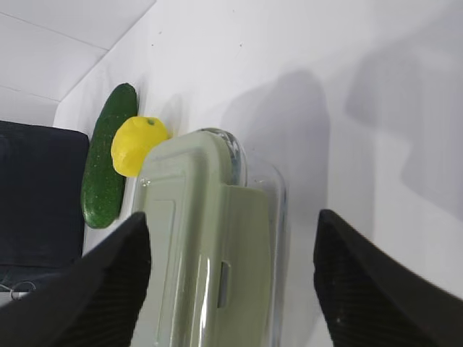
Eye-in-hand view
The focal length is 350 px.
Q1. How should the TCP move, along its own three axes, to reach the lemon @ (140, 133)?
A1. 7.4 cm left; 3.3 cm down; 19.3 cm forward

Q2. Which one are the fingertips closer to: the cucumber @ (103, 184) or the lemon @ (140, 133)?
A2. the lemon

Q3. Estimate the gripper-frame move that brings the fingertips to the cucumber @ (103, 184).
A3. 13.4 cm left; 11.3 cm down; 24.9 cm forward

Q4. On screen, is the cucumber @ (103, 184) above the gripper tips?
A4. yes

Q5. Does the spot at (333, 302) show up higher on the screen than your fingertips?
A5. no

